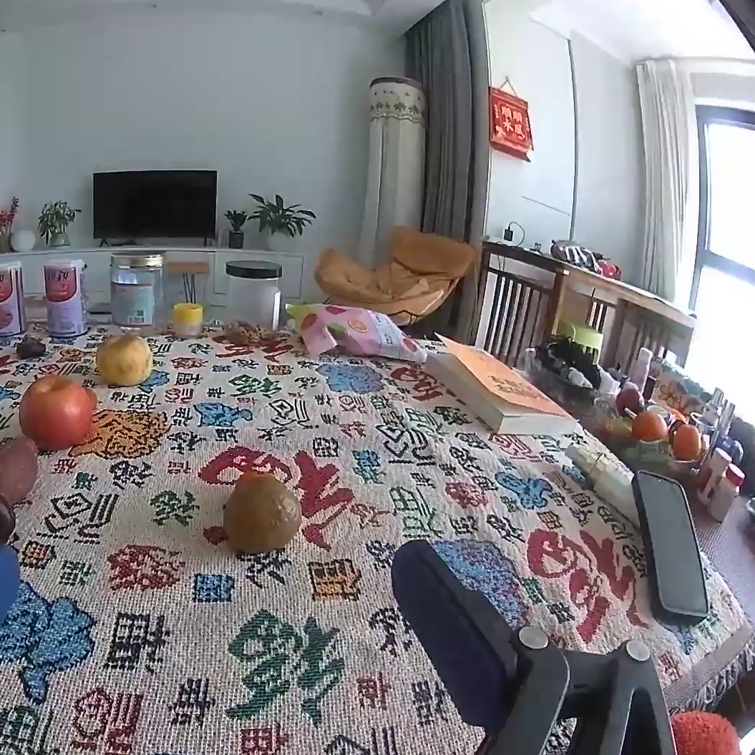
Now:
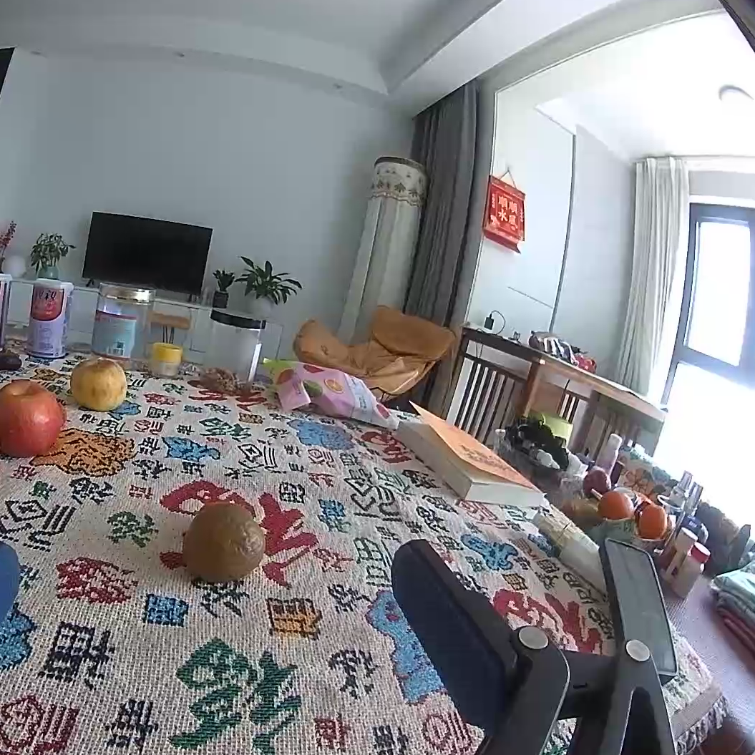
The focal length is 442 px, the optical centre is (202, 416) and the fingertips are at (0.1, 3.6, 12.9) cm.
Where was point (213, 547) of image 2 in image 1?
[251, 521]
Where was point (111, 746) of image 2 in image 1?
[175, 725]
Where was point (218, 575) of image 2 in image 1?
[259, 547]
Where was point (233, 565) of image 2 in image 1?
[272, 538]
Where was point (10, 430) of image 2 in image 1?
[44, 429]
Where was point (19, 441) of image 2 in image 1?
[54, 437]
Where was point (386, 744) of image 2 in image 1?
[424, 699]
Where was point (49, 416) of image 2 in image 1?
[79, 407]
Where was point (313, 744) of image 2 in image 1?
[356, 704]
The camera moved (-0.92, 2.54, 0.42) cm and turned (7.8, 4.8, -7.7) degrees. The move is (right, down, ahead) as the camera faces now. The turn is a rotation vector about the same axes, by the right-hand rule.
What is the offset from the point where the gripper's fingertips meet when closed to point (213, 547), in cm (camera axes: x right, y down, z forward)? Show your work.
In image 1: (251, 521)
Lens distortion: small
With the camera's turn undone = (251, 521) rotated by (-7.8, -4.8, 7.7) degrees = (196, 590)
Shift in y = 590 - 547 = 43 px
Pixels from centre = 590 - 416 = 174 px
Depth = (focal length · move down - pixels from centre · move ahead) / shift = (442 · 2.54 - 174 · 0.42) / 43 = (1122.68 - 73.08) / 43 = 1049.6 / 43 = 24.4 cm
Right of the camera ≈ 0.6 cm
Down from the camera ≈ 7.5 cm
From the fingertips = (right, down, depth) - fingertips = (0.6, 7.5, 24.4) - (0.1, 3.6, 12.9) = (0.5, 3.9, 11.5) cm
Between the fingers? no
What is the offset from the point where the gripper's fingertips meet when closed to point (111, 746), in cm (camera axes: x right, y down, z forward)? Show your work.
In image 1: (175, 725)
Lens distortion: too large to triangulate
Depth by eye ≈ 14.0 cm
Right of the camera ≈ -3.7 cm
Down from the camera ≈ 13.5 cm
From the fingertips = (right, down, depth) - fingertips = (-3.7, 13.5, 14.0) - (0.1, 3.6, 12.9) = (-3.8, 9.9, 1.1) cm
Between the fingers? no
